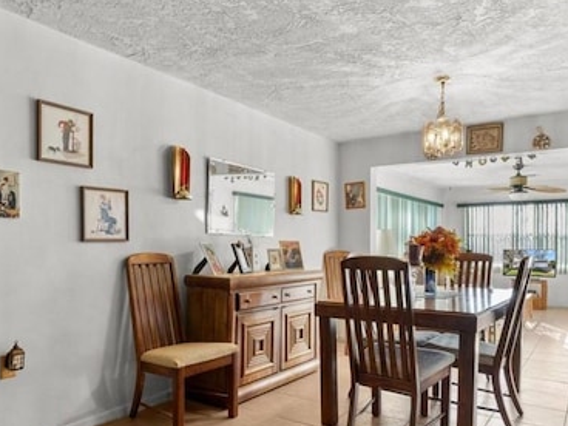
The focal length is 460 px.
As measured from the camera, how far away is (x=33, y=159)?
271 cm

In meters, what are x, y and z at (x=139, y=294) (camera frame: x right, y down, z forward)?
(-1.00, 0.57, 3.13)

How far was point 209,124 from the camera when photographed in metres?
3.98

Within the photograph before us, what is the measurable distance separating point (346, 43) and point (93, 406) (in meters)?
2.88

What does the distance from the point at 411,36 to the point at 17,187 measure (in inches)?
98.5

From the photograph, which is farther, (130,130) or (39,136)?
(130,130)

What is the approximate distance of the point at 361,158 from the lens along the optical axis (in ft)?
18.9

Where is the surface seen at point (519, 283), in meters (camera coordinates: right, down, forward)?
(1.46, 0.44, 2.84)

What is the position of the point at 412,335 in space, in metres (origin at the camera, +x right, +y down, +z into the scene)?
(0.68, 0.66, 2.40)

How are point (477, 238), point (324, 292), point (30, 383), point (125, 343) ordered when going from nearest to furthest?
point (30, 383), point (125, 343), point (324, 292), point (477, 238)

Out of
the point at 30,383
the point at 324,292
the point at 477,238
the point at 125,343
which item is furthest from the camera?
the point at 477,238

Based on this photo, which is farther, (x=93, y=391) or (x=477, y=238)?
(x=477, y=238)

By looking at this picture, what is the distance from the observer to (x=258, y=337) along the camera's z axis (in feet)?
11.6

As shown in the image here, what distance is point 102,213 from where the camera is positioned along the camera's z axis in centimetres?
304

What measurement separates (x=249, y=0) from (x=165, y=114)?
1319 mm

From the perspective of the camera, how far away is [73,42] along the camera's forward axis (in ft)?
9.79

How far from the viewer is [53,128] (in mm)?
2802

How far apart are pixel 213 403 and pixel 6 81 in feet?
8.13

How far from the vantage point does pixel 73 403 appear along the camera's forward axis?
278 cm

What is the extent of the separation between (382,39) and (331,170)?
113 inches

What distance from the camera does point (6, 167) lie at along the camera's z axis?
8.48ft

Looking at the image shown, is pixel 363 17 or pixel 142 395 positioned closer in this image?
pixel 363 17

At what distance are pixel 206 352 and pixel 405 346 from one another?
1262mm
